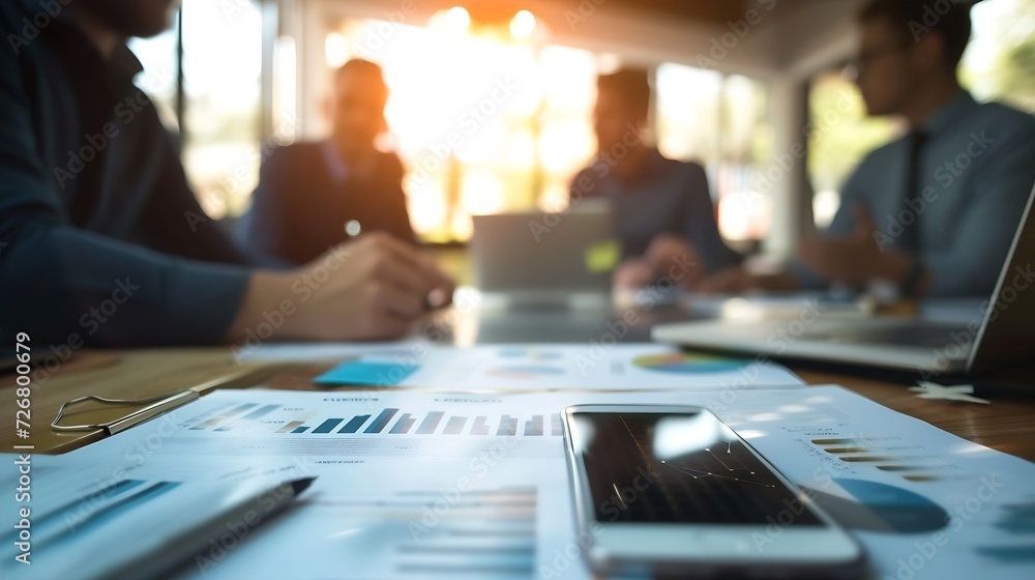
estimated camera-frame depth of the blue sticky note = 46.1 centimetres
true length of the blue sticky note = 7.2 centimetres
